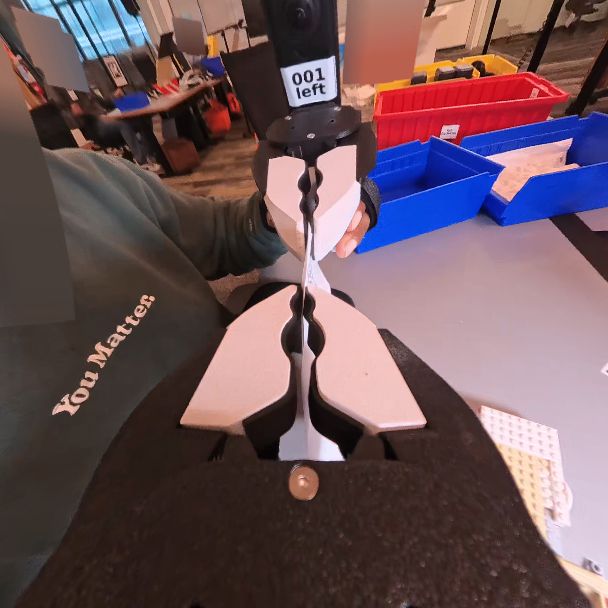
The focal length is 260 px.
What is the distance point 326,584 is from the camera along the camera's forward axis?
3.8cm

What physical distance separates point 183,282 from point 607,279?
627mm

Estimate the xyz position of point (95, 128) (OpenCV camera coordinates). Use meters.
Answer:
(-2.469, -2.086, 3.025)

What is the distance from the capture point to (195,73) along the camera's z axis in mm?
3358

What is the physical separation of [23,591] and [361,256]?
1.772ft

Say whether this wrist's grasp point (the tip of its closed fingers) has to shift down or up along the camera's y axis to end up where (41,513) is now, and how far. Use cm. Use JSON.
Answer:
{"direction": "down", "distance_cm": 16.0}

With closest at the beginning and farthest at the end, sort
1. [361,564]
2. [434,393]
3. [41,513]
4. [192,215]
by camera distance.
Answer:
[361,564], [434,393], [41,513], [192,215]

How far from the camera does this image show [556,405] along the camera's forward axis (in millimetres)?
287

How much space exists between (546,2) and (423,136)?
6171mm

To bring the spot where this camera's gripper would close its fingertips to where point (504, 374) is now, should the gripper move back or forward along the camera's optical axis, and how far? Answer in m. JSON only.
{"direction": "forward", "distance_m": 0.172}

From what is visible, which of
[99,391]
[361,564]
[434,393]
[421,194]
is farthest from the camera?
[421,194]

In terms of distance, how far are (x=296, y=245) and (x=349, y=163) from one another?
7.0 cm

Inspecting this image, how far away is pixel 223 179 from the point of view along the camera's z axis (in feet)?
9.439

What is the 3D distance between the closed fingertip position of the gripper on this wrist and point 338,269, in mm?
355

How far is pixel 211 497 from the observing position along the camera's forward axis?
0.156 feet

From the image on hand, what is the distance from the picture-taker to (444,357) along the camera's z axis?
34.3 centimetres

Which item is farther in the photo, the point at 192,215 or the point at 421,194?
the point at 421,194

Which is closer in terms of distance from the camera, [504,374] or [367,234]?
[504,374]

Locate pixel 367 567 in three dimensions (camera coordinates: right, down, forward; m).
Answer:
(0.010, 0.041, 0.040)

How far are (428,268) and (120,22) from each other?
768.6 cm

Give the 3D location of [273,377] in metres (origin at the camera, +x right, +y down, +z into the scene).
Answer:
(-0.009, 0.022, 0.076)

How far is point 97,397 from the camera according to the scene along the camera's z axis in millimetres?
228

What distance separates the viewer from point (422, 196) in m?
0.440

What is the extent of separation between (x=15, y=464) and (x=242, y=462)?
0.788ft

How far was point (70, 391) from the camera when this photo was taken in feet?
0.697

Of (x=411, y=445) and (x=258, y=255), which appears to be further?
(x=258, y=255)

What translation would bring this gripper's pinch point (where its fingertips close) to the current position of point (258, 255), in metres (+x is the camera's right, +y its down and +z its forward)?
(-0.072, -0.068, 0.261)
